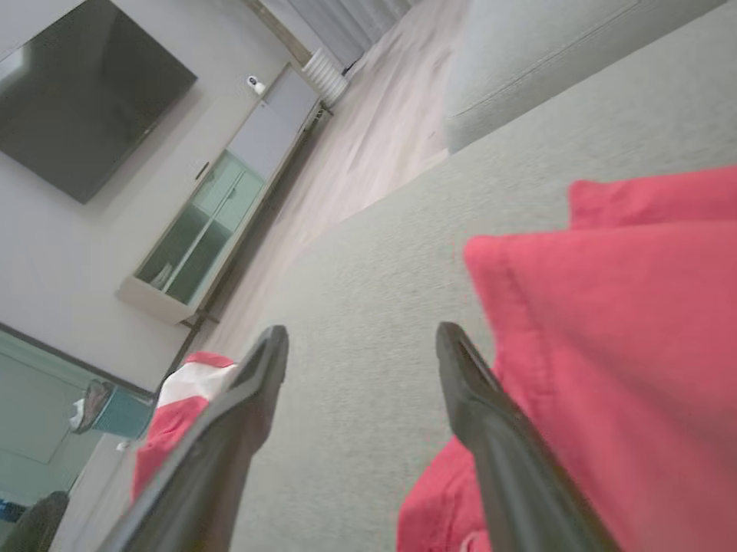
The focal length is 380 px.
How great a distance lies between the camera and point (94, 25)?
223.9 centimetres

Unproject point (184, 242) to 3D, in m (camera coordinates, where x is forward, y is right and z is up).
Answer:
(2.110, -1.032, 0.187)

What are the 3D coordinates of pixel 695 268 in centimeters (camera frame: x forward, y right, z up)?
(7.3, 6.3, 0.1)

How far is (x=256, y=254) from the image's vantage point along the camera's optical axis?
91.57 inches

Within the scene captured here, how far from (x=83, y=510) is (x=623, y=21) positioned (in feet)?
9.076

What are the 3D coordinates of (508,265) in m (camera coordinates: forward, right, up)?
(0.111, 0.040, 0.003)

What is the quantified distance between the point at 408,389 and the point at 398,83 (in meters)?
2.249

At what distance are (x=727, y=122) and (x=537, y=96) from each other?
1.000 ft

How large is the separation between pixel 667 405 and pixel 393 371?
0.157 meters

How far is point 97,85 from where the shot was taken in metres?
2.179

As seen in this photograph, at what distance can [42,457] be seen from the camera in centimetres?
207.4

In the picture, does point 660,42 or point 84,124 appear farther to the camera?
point 84,124

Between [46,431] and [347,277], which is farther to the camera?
[46,431]

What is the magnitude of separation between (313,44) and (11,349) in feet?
11.012

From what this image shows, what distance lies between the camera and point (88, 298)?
1.965m

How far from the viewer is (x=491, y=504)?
66mm

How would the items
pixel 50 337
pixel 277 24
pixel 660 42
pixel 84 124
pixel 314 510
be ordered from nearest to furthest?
pixel 314 510 < pixel 660 42 < pixel 50 337 < pixel 84 124 < pixel 277 24

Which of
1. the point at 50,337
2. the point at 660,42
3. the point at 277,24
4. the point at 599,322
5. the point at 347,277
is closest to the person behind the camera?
the point at 599,322

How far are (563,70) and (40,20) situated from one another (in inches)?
115.11

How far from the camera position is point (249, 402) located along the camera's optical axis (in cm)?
8.0

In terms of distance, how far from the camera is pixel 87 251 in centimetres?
201.4

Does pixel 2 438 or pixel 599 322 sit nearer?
pixel 599 322

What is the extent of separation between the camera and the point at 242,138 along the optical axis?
2422mm
